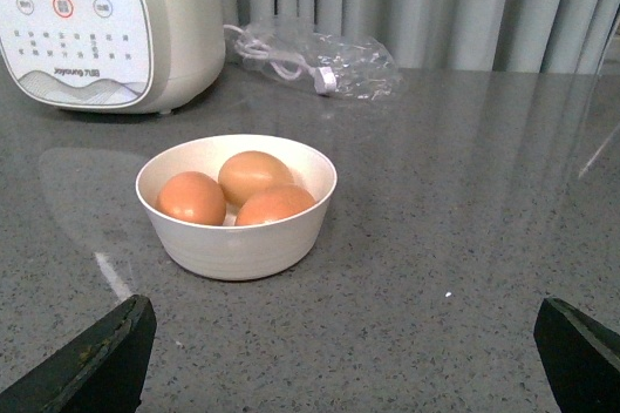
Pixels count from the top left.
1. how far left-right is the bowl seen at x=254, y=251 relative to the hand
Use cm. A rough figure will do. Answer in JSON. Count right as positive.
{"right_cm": -3}
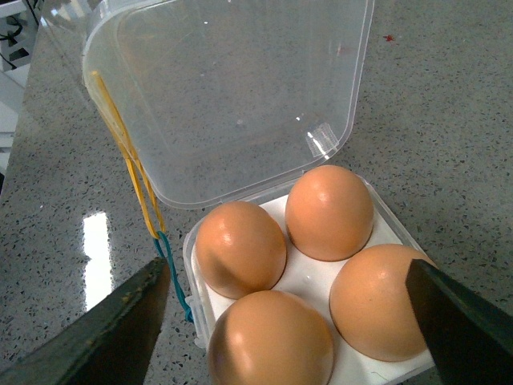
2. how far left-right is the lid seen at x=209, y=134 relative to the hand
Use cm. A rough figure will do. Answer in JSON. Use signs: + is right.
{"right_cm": -4}
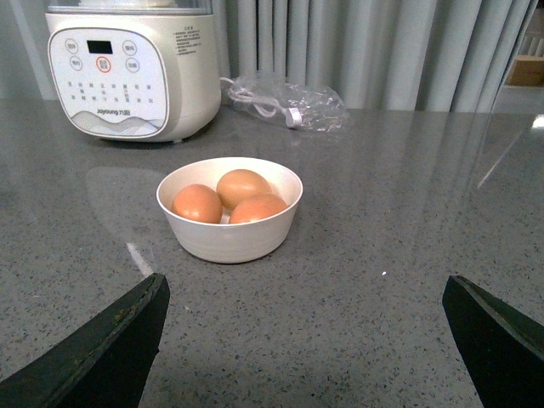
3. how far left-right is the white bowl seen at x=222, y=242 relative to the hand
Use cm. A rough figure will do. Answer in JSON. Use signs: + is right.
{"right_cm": -4}
